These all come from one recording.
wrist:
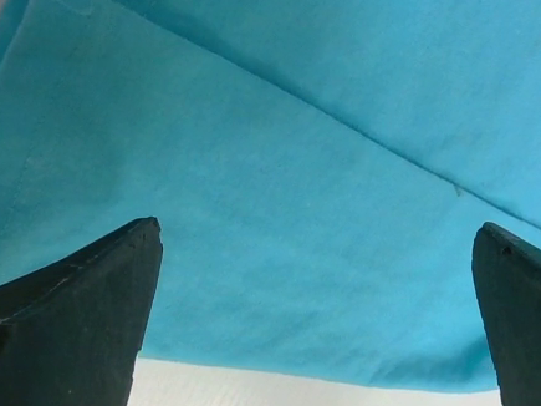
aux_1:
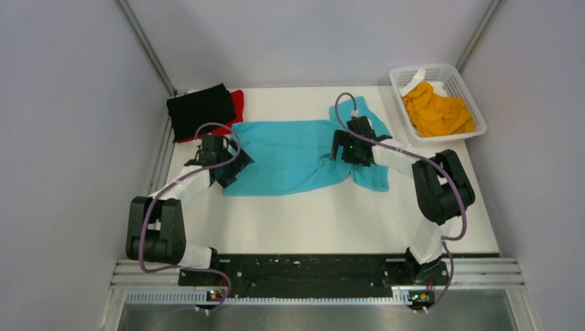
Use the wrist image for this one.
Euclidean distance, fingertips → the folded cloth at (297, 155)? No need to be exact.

From the fingertips, the distance to the folded cloth at (297, 155) comes to 0.05m.

